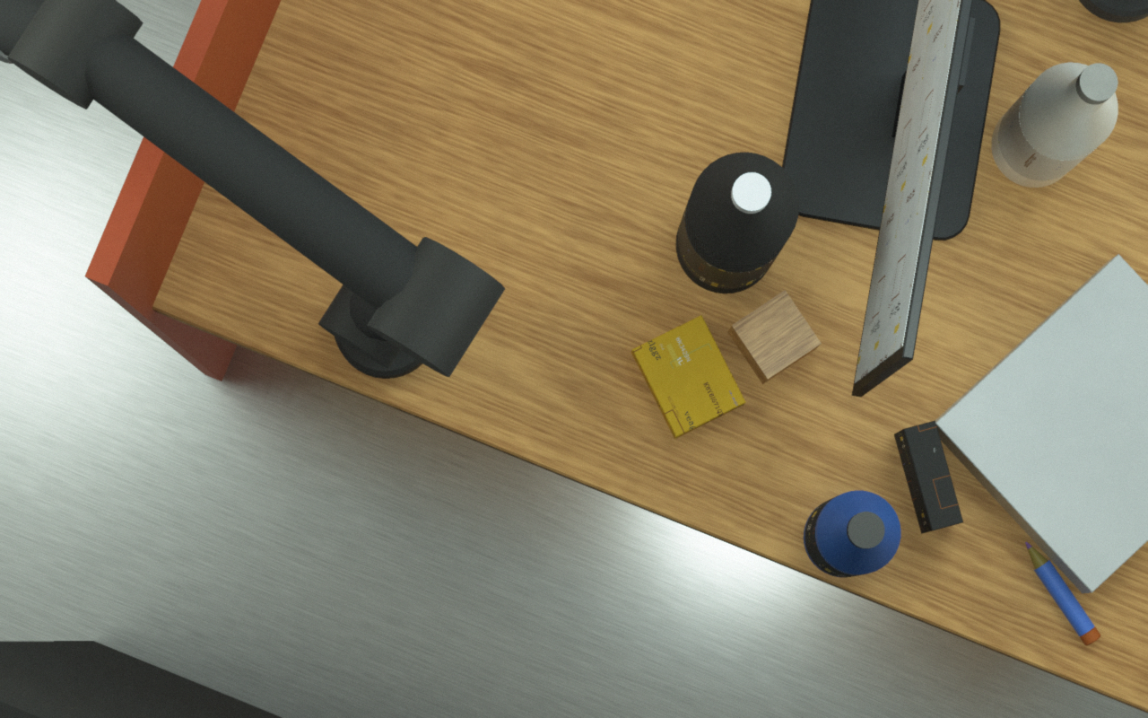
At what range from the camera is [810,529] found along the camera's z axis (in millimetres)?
2543

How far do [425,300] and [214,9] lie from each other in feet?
1.399

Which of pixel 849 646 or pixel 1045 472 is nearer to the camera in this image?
pixel 1045 472

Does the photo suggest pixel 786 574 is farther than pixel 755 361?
Yes

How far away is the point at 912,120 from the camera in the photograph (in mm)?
2366

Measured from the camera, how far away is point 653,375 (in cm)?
259.0

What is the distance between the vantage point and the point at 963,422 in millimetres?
2570

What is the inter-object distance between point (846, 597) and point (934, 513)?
71.4 cm

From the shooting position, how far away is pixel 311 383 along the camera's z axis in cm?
325.5

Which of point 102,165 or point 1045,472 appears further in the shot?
point 102,165

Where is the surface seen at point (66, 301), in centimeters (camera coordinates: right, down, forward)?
(-55.4, -6.3, 325.9)

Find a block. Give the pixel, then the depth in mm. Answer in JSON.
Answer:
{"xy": [774, 337], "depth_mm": 2566}

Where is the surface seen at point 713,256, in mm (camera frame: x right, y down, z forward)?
(113, -83, 2420)

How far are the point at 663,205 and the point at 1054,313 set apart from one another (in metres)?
0.354

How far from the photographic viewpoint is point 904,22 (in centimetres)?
264.0

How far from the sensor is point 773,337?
2.566m

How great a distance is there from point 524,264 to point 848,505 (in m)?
0.375

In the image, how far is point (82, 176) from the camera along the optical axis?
3272 mm
